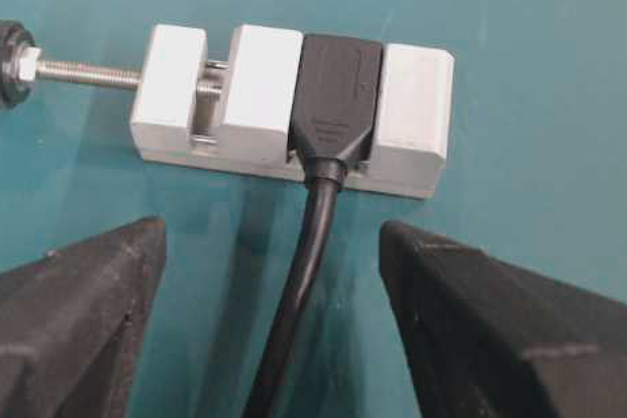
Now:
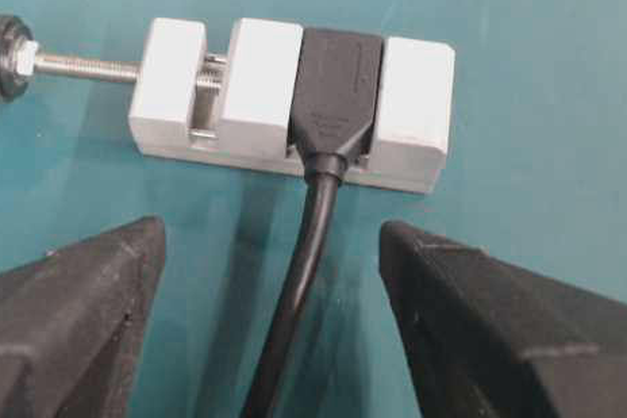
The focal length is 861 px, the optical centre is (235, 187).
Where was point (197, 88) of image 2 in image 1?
[198, 94]
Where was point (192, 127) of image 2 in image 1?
[193, 133]
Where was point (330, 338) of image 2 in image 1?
[330, 343]
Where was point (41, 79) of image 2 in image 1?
[43, 85]
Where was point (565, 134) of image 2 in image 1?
[563, 140]
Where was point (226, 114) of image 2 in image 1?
[226, 119]
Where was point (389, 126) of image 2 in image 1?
[389, 132]
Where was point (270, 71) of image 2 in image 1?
[271, 77]
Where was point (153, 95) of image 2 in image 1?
[154, 101]
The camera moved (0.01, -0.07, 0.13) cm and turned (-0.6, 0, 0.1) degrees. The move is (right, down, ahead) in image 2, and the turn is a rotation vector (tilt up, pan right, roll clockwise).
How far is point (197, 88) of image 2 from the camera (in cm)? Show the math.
Same point in image 1: (198, 94)
Lens distortion: small
Corrected for the turn = (198, 94) rotated by (0.6, 0, -0.1) degrees = (198, 85)
Parallax in y = 85 − 88 = -3 px, too small to triangulate
Estimated depth ≈ 18.1 cm
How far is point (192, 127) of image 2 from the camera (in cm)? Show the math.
Same point in image 1: (193, 133)
Lens distortion: small
Corrected for the turn = (193, 133) rotated by (0.6, 0, -0.1) degrees = (193, 124)
Parallax in y = 124 − 127 = -3 px, too small to triangulate
Estimated depth ≈ 18.5 cm
